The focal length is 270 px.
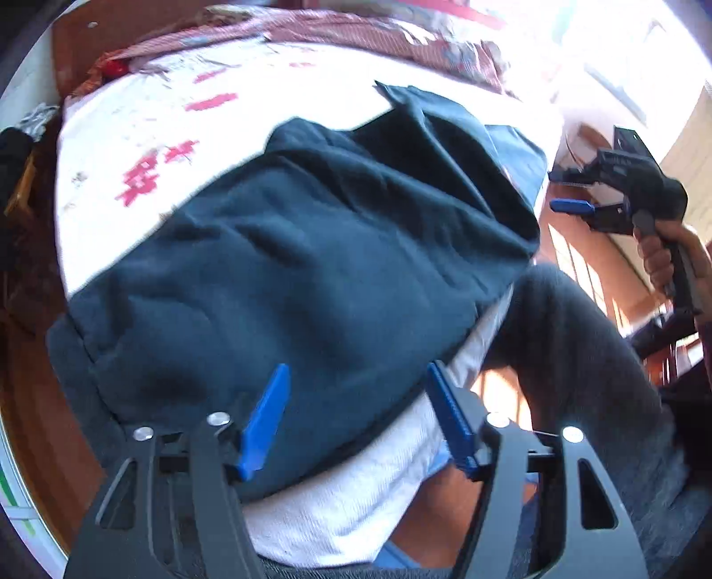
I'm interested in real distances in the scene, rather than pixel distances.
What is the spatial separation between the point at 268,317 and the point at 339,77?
0.557 meters

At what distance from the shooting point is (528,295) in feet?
0.919

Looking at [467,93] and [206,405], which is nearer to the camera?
[206,405]

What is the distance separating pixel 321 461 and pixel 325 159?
0.208 m

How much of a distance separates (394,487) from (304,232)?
0.189 metres

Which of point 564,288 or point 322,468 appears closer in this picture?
point 322,468

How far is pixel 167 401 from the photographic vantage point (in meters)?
0.120

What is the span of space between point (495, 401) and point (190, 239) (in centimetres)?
84.2

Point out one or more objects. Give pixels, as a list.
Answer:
- reddish quilt (400, 40)
- white bed (133, 120)

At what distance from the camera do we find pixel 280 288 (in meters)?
0.162

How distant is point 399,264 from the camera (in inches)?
7.58

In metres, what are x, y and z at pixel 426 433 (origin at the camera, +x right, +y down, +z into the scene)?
(0.050, 0.095, 0.174)

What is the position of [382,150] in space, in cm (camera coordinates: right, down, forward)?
(2.7, -15.5, 25.5)

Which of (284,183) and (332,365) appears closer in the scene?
(332,365)

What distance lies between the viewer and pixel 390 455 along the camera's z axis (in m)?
0.156

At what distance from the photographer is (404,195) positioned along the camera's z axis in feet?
0.676

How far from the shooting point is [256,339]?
0.147 metres

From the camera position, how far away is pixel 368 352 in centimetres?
15.9
